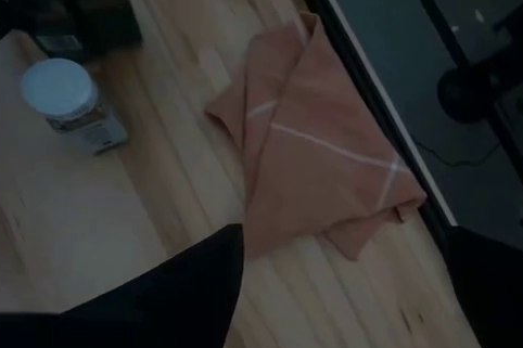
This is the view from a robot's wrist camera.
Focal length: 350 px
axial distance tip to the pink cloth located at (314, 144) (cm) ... 29
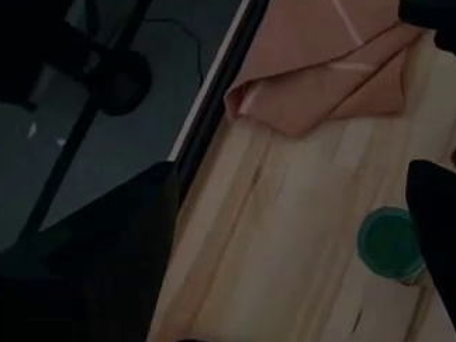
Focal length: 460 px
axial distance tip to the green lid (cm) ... 15
